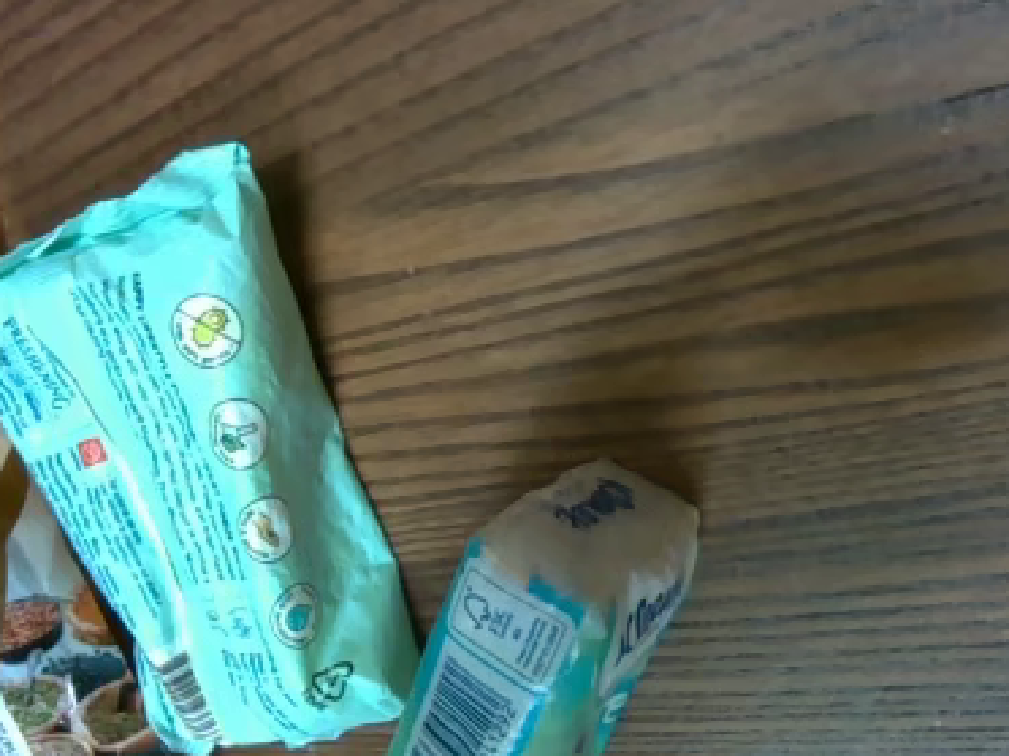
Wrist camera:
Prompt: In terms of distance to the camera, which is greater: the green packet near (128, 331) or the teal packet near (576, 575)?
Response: green packet

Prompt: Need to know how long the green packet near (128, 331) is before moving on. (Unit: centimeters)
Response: 11.1

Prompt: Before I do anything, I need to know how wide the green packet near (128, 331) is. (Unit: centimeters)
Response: 6.1

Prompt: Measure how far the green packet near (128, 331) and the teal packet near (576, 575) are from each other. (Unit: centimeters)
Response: 9.9

